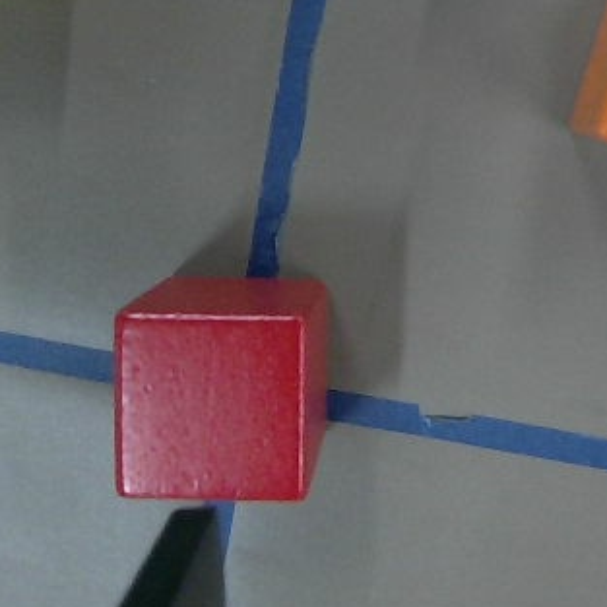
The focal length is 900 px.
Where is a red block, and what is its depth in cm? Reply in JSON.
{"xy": [222, 371], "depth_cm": 22.8}
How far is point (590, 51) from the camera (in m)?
0.266
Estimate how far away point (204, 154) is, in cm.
27.1
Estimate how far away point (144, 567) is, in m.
0.126
